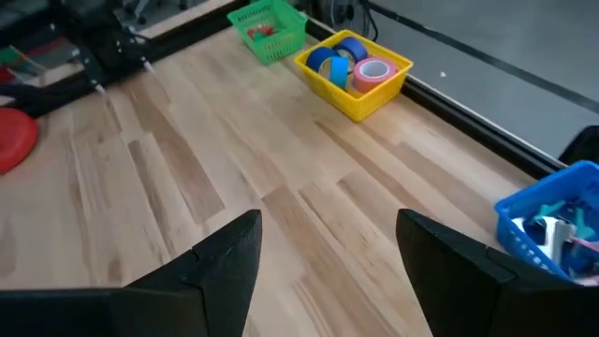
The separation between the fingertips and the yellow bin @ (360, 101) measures 32.3 centimeters.
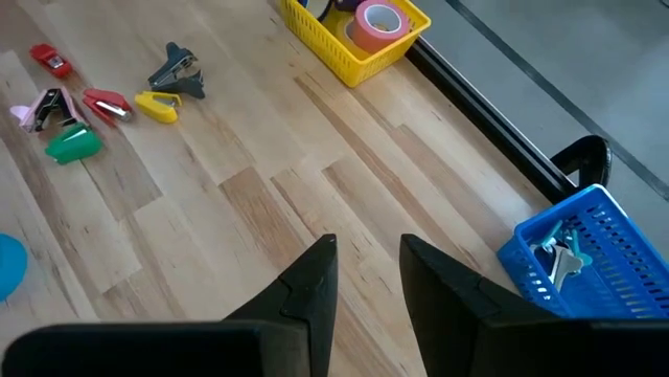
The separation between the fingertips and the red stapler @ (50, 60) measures 39.9 centimeters.
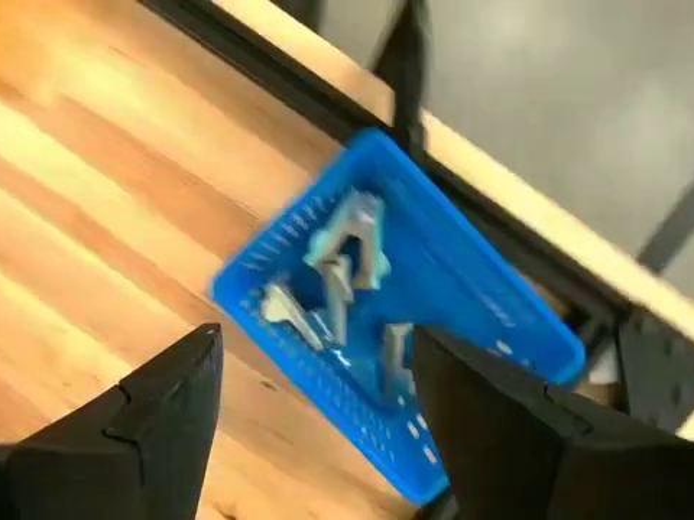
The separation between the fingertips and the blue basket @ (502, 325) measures 19.4 centimeters.
